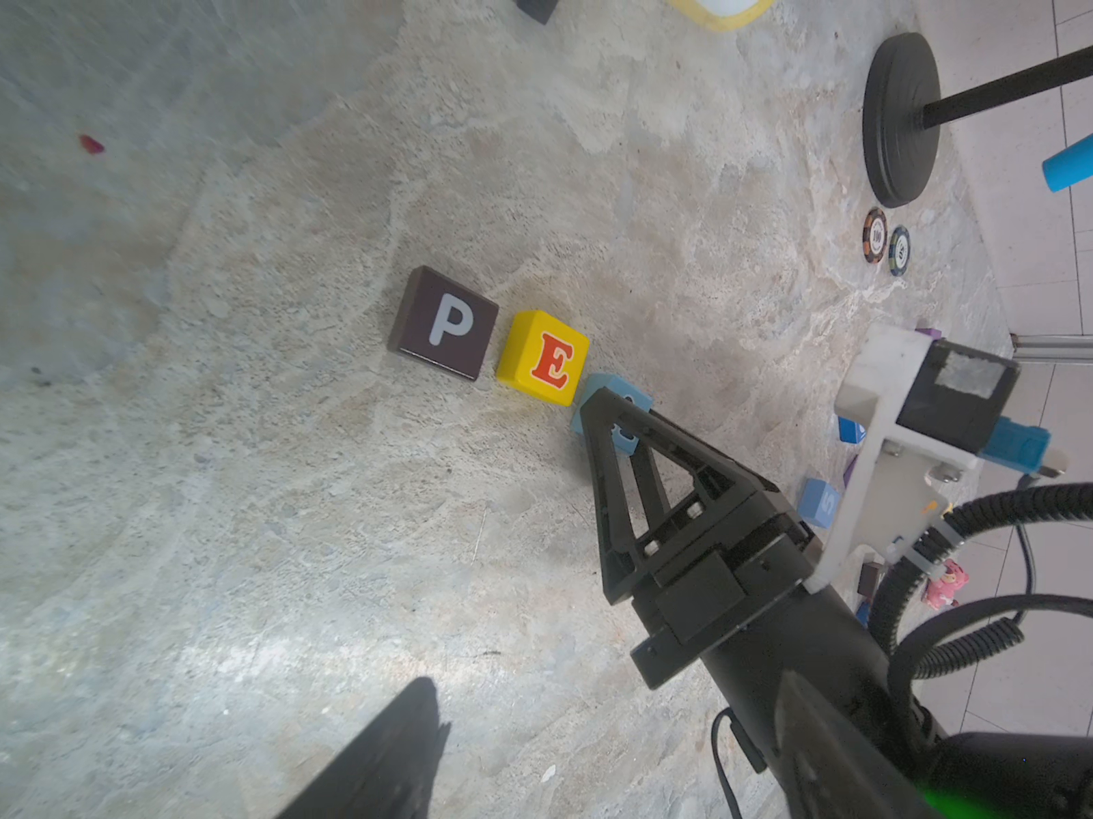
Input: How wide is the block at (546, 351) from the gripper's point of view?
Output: 3.2cm
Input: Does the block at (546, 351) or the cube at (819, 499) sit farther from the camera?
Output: the cube
